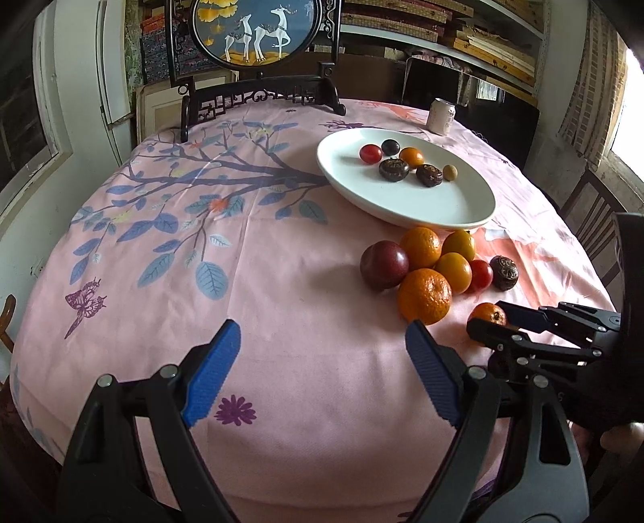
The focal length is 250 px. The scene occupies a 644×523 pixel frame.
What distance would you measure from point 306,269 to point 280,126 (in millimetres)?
348

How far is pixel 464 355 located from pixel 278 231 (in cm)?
20.7

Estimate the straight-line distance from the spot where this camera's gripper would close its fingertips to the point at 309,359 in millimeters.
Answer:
49

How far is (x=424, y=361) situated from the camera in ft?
0.299

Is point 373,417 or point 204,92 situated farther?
point 204,92

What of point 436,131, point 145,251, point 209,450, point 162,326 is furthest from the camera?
point 436,131

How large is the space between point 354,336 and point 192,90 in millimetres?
569

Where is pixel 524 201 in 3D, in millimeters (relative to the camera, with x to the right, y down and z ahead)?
(381, -100, 341)

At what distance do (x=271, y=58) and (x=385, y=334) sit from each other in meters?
0.594

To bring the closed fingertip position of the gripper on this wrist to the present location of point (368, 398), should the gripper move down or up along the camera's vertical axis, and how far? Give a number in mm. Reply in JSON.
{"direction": "down", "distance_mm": 60}

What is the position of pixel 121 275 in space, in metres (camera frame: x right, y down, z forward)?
(-0.204, 0.021, 0.190)

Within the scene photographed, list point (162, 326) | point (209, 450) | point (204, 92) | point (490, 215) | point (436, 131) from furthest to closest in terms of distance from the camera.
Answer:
point (436, 131) > point (204, 92) > point (490, 215) > point (162, 326) > point (209, 450)

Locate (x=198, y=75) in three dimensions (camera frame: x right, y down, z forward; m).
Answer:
(-0.644, -0.935, 0.916)

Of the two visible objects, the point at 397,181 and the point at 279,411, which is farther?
the point at 397,181

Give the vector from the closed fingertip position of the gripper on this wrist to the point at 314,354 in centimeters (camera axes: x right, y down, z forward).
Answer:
(-0.5, 3.5, 3.4)

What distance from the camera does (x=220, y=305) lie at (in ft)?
0.602

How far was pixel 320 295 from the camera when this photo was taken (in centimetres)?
19.9

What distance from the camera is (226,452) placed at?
108mm

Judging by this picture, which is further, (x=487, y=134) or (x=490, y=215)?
(x=487, y=134)

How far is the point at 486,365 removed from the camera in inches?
6.20

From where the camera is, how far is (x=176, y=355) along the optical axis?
0.149 m

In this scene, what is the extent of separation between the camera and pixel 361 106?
2.013 feet

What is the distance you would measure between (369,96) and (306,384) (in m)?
1.324

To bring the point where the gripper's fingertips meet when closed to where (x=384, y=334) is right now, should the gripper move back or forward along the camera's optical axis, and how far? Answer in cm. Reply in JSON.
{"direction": "forward", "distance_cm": 4.7}

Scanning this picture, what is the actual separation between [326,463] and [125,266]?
25.3cm

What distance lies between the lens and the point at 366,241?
243 millimetres

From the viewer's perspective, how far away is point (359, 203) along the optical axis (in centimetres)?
24.3
